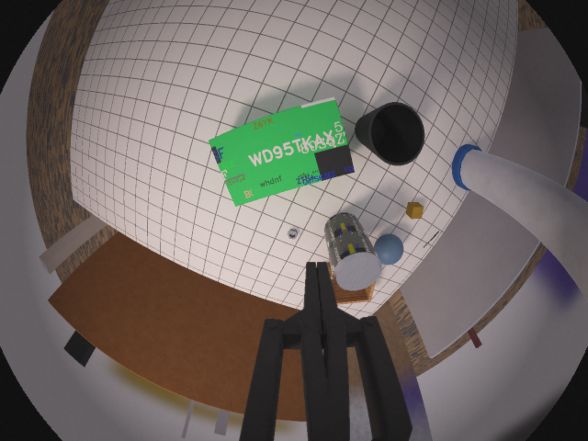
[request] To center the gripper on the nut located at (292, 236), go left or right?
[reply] Left.
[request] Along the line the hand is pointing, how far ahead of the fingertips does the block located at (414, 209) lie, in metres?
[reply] Roughly 0.190 metres.
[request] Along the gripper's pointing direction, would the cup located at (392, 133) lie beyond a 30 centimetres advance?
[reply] No.
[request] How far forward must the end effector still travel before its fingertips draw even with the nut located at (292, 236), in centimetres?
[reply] Roughly 20.9 centimetres.
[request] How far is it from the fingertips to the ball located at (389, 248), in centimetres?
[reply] Roughly 23.8 centimetres.
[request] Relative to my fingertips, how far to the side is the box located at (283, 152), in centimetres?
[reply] 2.9 centimetres left.
